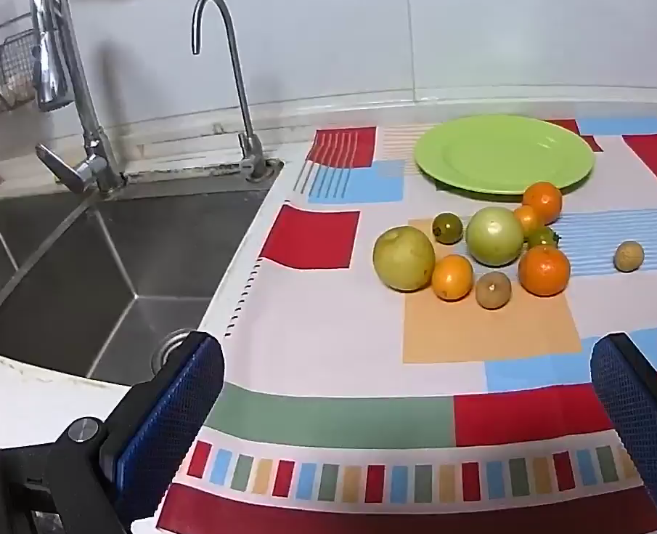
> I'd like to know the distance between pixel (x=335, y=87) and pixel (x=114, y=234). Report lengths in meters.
0.431 m
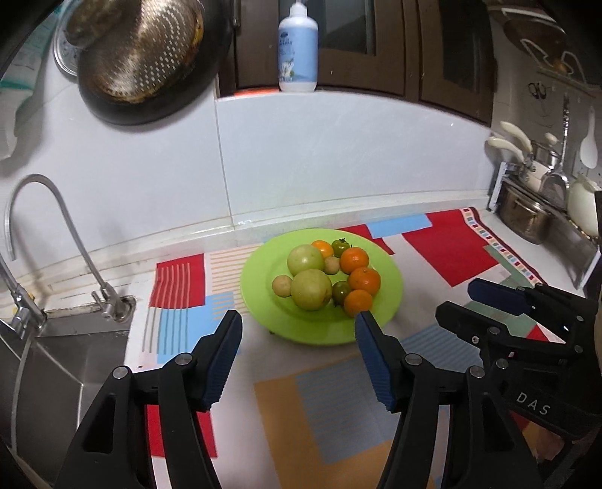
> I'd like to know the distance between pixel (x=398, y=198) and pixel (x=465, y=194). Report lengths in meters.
0.257 m
